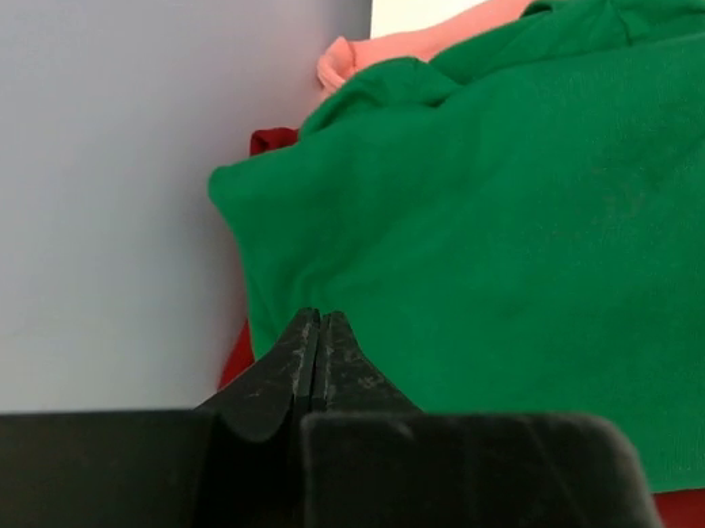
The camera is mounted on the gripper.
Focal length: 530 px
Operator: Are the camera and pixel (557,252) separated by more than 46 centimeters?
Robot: No
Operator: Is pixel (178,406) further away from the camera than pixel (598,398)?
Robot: Yes
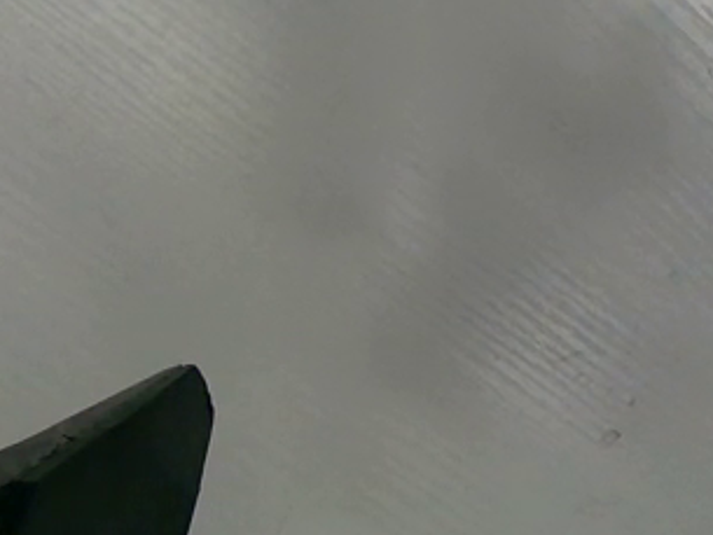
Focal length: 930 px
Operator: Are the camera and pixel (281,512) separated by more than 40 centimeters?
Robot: No
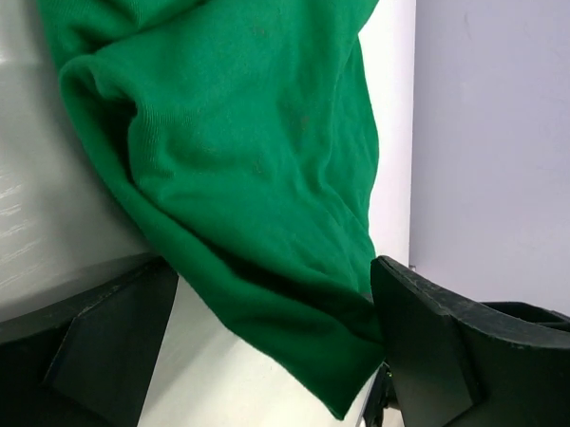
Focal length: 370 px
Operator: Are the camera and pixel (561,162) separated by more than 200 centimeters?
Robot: No
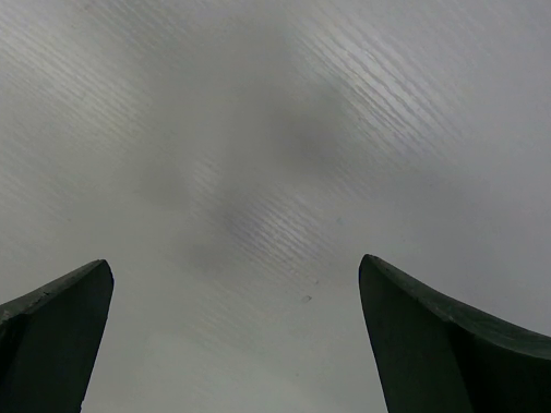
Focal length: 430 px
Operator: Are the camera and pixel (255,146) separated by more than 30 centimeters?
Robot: No
